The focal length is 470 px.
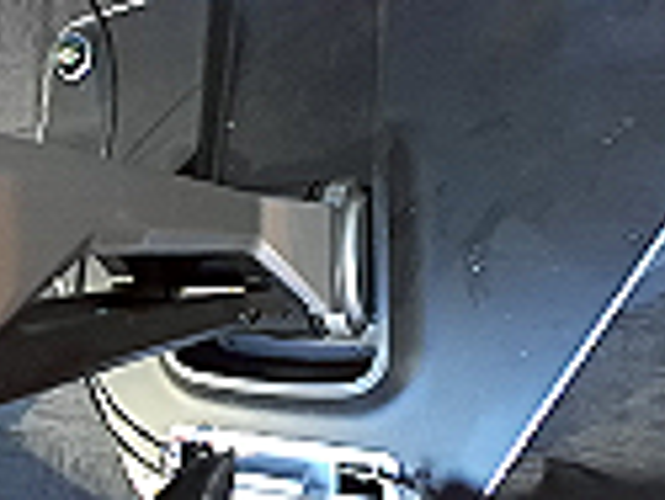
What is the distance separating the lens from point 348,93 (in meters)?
0.468

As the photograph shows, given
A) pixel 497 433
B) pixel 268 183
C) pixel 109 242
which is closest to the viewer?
pixel 109 242

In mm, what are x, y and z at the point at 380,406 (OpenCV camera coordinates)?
(40, 132, 393)

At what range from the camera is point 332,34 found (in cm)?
49.0

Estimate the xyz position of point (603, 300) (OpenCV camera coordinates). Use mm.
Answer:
(201, 38, 356)

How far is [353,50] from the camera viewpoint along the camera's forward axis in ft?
1.565

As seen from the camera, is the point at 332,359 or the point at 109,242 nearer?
the point at 109,242

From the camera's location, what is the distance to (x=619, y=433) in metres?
0.619

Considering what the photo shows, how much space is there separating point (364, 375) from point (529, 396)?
0.126m

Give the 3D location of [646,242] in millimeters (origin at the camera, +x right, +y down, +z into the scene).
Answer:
(230, -6, 354)

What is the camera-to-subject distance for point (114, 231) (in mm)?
153

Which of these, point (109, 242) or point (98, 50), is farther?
point (98, 50)

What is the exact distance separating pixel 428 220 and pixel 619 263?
14.4 centimetres

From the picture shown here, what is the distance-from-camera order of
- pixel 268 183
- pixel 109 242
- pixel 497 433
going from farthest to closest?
pixel 268 183, pixel 497 433, pixel 109 242

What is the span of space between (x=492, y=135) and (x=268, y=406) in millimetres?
306

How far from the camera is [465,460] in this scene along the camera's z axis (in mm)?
371

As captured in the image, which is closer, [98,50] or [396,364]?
[396,364]

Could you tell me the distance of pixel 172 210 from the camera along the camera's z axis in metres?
0.182

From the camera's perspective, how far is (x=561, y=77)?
1.256ft

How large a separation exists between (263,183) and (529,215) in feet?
0.820

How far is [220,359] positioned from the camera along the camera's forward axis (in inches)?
17.88

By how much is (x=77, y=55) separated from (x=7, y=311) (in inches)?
20.41

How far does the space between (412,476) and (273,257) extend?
237 mm
